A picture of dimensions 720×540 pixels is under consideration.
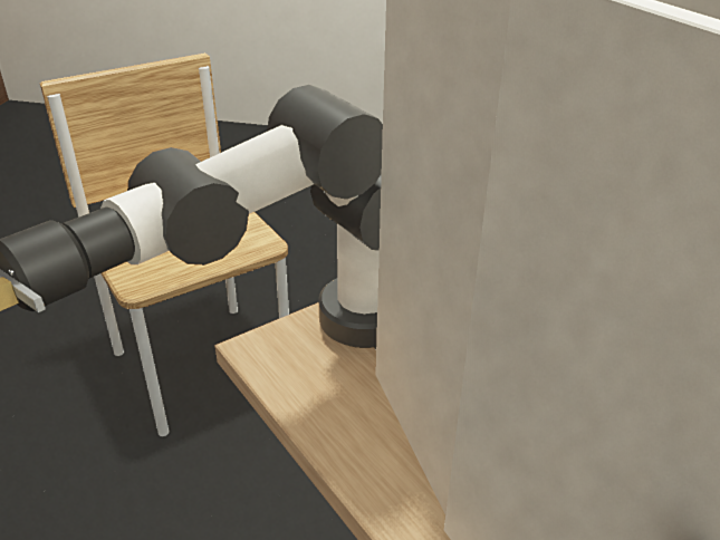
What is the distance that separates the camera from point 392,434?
68.8cm

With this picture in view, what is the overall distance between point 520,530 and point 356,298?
349 mm

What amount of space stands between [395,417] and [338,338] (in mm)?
125

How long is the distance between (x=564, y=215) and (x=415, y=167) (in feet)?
0.644

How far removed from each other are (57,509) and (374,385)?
1287mm

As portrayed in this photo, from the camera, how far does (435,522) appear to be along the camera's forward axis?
0.607 m

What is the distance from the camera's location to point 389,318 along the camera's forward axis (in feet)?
2.206

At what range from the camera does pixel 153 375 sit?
5.767ft

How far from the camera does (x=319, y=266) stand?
8.326ft

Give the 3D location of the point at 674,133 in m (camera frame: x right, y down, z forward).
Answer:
(0.129, -0.056, 0.283)

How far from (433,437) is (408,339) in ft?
0.290

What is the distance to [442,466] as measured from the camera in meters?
0.598

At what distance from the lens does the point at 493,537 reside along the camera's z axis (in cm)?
52.0

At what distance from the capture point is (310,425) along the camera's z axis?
0.697m

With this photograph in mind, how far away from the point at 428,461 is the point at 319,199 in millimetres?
287

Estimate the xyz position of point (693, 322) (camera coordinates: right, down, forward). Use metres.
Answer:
(0.145, 0.023, 0.301)

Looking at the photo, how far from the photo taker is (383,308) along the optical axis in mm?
685

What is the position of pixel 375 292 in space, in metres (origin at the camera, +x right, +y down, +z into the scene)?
(0.017, 0.025, 0.772)
